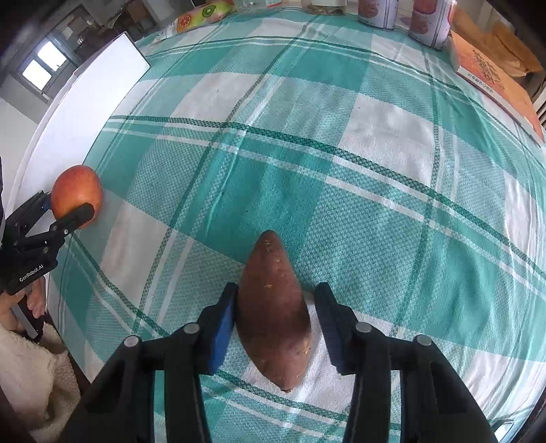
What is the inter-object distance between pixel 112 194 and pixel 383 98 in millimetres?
286

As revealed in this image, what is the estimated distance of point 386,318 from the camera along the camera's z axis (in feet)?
0.365

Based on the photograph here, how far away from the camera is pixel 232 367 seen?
0.118 metres

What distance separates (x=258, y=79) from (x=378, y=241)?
18.6cm

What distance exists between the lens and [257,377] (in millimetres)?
115

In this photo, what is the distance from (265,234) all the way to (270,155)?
0.206 ft

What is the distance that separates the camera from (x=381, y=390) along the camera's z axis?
0.147 ft

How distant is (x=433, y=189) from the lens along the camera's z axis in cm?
12.0

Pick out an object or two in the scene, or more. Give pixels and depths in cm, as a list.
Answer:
- brown sweet potato (273, 314): 10.0 cm

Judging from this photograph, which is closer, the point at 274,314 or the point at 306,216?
the point at 274,314

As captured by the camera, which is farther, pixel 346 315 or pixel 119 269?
pixel 119 269

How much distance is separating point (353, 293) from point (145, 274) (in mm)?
153

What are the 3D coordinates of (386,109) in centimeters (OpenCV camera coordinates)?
(9.5, -10.8, 13.9)

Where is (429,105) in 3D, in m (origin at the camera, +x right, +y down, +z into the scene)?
(0.149, -0.125, 0.134)

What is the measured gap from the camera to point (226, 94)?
170 mm

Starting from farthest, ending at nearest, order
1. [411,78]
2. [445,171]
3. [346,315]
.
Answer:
[411,78], [445,171], [346,315]

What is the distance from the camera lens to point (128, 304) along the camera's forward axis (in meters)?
0.141

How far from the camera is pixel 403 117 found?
135mm
